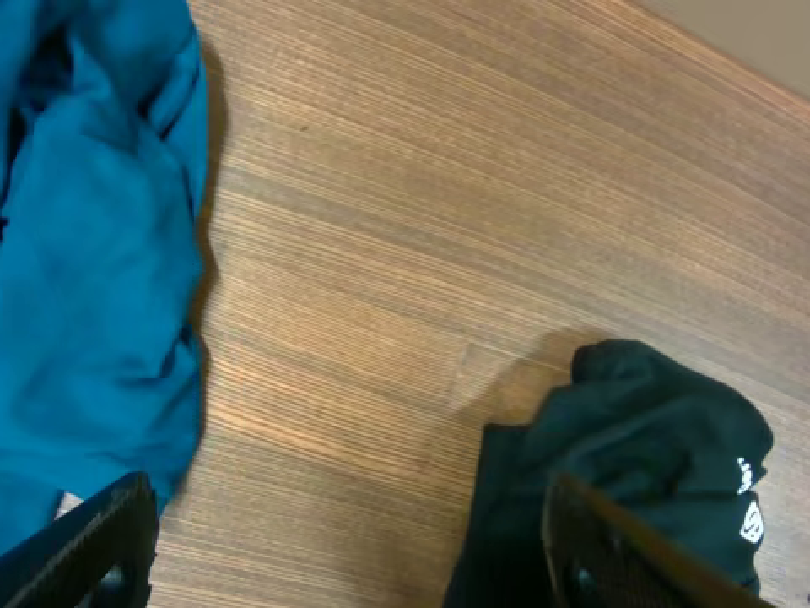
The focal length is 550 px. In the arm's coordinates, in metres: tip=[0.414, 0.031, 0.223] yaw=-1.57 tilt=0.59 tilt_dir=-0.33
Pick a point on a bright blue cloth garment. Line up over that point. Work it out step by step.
Bright blue cloth garment: pixel (10, 112)
Going straight down, the gripper lands at: (267, 398)
Error right in the picture ≈ -0.124 m
Error up in the picture ≈ 0.133 m
Picture right, in the arm's axes = (cos(yaw), sin(yaw)) = (cos(-1.57), sin(-1.57)) = (0.001, -1.000)
Picture up, in the arm's axes = (-sin(yaw), cos(yaw)) = (1.000, 0.001)
Move = error right × picture right + error up × picture up = -0.124 × (0.001, -1.000) + 0.133 × (1.000, 0.001) = (0.133, 0.124) m
Target = tip + move = (0.414, 0.031) + (0.133, 0.124) = (0.547, 0.155) m
Distance to move = √(0.133² + 0.124²) = 0.182 m
Lined up before moving (within 0.02 m)? 0.182 ≥ 0.02, so no
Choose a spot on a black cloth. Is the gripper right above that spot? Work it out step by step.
Black cloth: pixel (648, 429)
Going straight down, the gripper lands at: (267, 398)
Error right in the picture ≈ 0.222 m
Error up in the picture ≈ -0.016 m
Picture right, in the arm's axes = (cos(yaw), sin(yaw)) = (cos(-1.57), sin(-1.57)) = (0.001, -1.000)
Picture up, in the arm's axes = (-sin(yaw), cos(yaw)) = (1.000, 0.001)
Move = error right × picture right + error up × picture up = 0.222 × (0.001, -1.000) + (-0.016) × (1.000, 0.001) = (-0.016, -0.222) m
Target = tip + move = (0.414, 0.031) + (-0.016, -0.222) = (0.398, -0.191) m
Distance to move = √((-0.016)² + (-0.222)²) = 0.223 m
Lined up (within 0.02 m)? 0.223 ≥ 0.02, so no
